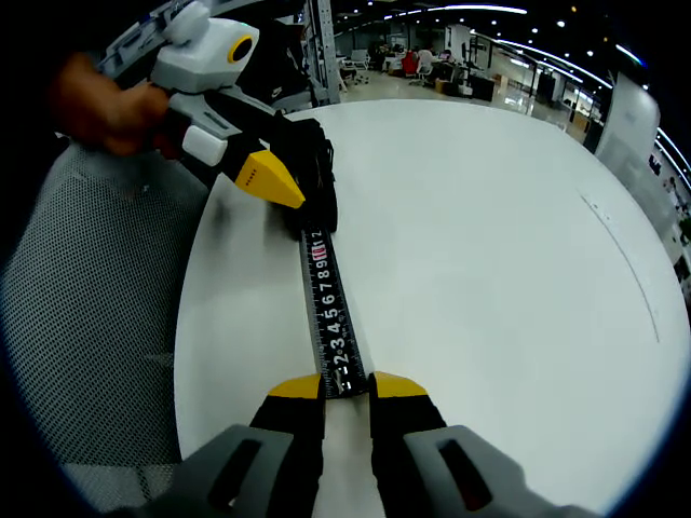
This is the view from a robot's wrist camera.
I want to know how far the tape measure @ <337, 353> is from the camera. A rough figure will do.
12 centimetres

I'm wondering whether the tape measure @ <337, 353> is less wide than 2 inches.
yes

